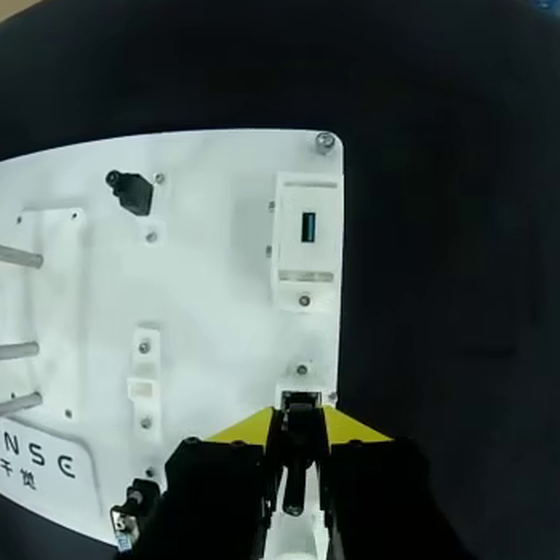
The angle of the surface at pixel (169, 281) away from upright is 90 deg.
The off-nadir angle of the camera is 7 deg.
